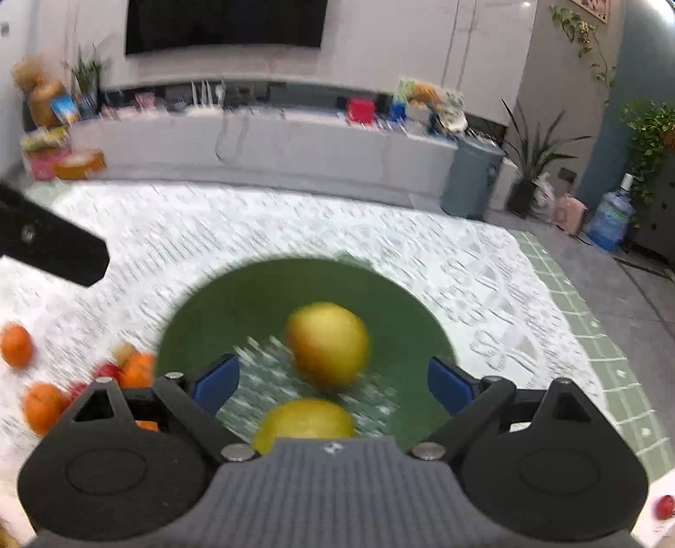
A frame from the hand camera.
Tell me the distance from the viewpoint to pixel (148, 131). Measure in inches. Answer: 58 inches
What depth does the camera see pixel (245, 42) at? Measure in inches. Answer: 54 inches
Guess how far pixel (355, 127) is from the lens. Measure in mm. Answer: 1516 millimetres
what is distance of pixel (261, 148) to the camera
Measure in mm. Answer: 1574 millimetres
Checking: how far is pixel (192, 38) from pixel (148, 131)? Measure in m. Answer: 0.60 metres
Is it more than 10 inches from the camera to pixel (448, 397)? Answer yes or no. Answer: no
